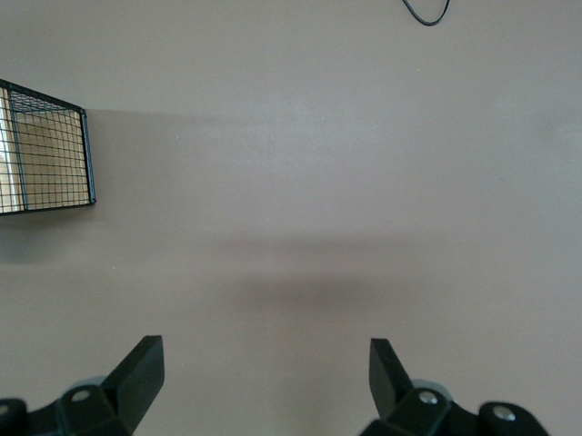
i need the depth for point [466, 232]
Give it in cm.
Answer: The depth is 57.1 centimeters.
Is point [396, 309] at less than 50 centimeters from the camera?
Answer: no
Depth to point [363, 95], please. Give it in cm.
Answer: Its depth is about 54.8 centimeters.
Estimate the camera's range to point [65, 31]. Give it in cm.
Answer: I'd say 54.4 centimeters.
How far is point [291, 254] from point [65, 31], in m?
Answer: The distance is about 0.501 meters.
